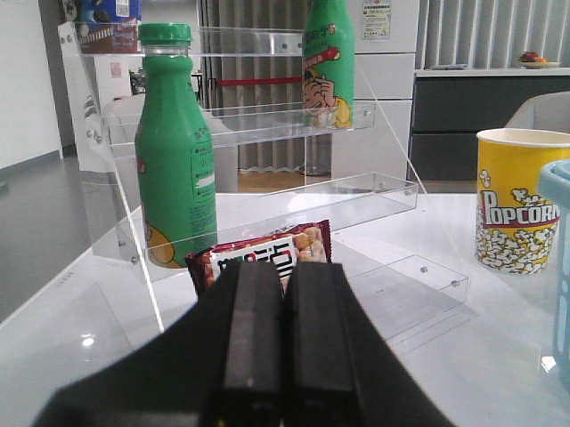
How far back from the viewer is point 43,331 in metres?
0.47

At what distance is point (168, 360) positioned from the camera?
2.82 inches

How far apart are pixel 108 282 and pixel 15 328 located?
0.12 m

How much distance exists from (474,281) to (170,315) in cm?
37.8

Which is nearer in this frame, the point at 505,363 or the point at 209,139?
the point at 209,139

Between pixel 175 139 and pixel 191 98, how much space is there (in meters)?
0.04

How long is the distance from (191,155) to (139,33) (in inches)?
3.97

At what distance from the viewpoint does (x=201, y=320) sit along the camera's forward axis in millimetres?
84

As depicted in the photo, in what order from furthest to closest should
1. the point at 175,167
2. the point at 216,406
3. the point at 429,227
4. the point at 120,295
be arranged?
1. the point at 429,227
2. the point at 120,295
3. the point at 175,167
4. the point at 216,406

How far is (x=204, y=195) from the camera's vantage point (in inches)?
14.98

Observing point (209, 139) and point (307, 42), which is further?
point (307, 42)

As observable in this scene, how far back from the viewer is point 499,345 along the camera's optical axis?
0.44m

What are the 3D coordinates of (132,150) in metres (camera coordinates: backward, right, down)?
(-0.417, -0.146, -0.041)

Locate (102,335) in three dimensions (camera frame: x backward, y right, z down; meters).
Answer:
(-0.465, -0.193, 0.150)

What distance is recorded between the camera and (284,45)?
1.863 ft

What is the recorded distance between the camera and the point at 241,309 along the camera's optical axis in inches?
3.55

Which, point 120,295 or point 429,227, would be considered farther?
point 429,227

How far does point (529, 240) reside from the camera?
55.5 centimetres

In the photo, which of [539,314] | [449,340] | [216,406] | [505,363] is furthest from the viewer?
[539,314]

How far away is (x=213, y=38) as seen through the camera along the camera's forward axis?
495mm

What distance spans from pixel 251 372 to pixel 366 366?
20 mm

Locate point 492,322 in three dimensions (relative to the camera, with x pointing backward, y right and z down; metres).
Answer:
(-0.474, 0.223, 0.139)

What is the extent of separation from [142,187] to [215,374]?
1.074 feet
